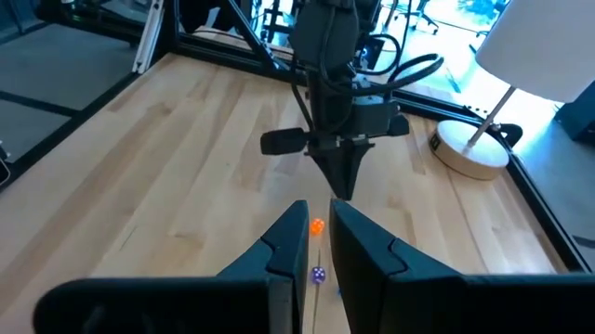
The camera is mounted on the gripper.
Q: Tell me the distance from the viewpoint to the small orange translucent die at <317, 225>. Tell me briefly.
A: The camera is 38.4 centimeters from the small orange translucent die at <317, 225>.
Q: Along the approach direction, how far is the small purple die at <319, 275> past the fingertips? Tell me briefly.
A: Close to 17.5 centimeters.
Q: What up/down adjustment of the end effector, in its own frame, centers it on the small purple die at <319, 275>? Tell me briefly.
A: Nudge it 17.5 centimeters down.
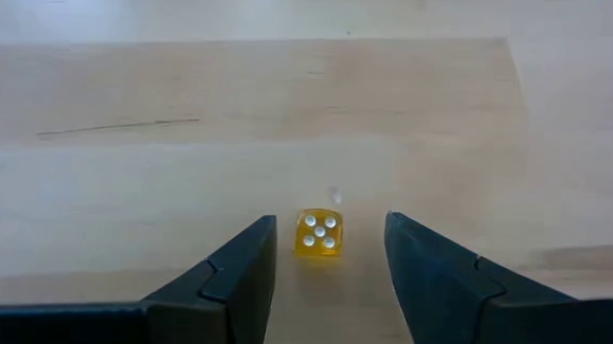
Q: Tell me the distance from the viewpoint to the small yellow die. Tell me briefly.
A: The camera is 11.1 centimeters from the small yellow die.
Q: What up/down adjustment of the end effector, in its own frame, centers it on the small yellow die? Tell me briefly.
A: Nudge it 0.3 centimeters up.
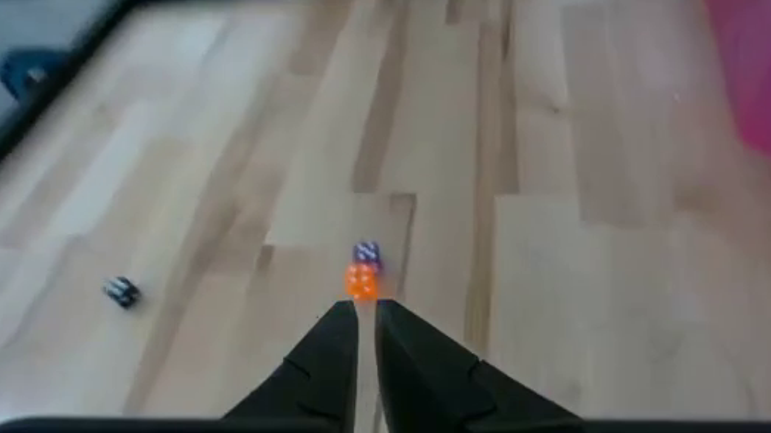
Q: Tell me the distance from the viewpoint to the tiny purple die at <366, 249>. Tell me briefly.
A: The camera is 26.4 centimeters from the tiny purple die at <366, 249>.
